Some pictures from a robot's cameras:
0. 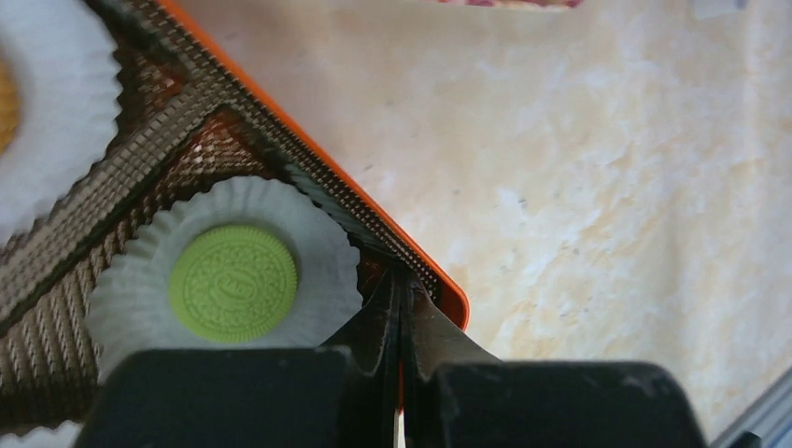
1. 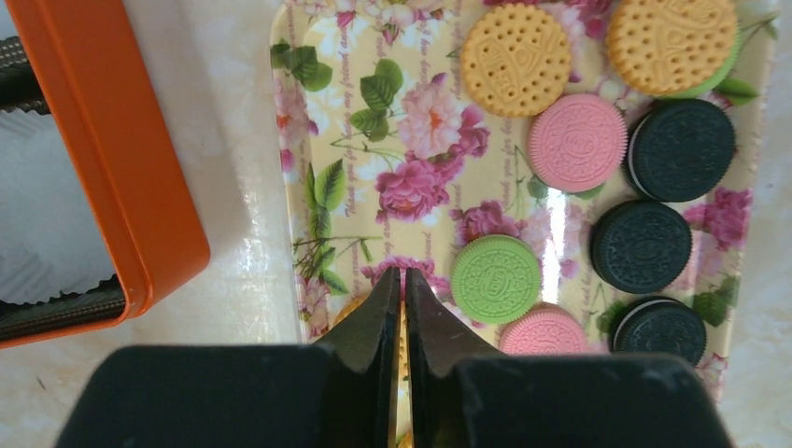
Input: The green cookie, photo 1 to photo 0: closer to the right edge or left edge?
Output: left edge
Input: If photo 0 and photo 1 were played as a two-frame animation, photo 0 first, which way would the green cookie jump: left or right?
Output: right
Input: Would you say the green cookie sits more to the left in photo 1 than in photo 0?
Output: no
